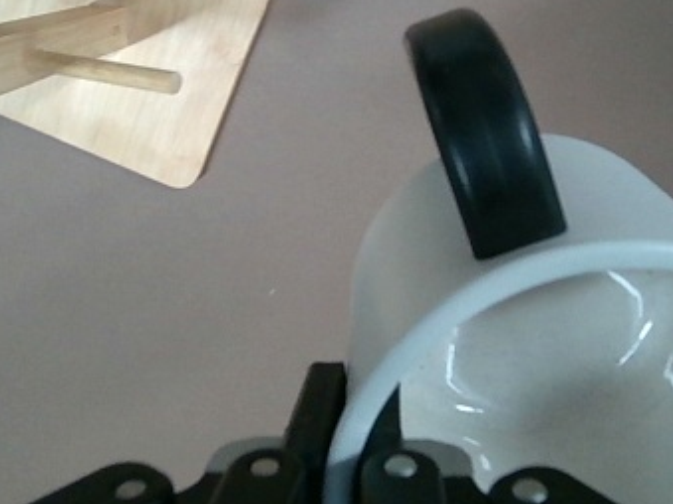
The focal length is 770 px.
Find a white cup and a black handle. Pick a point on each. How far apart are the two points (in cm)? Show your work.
White cup: at (624, 354), depth ≈ 19.9 cm
Black handle: at (469, 86), depth ≈ 11.3 cm
Offset in the image plane ≈ 7.9 cm
Depth offset = 19.9 - 11.3 = 8.6 cm
Total distance = √(offset in the image plane² + depth offset²) = √(7.9² + 8.6²) = 11.7 cm
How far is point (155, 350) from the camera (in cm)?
53.4
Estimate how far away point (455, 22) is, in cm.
12.0
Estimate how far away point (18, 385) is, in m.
0.544
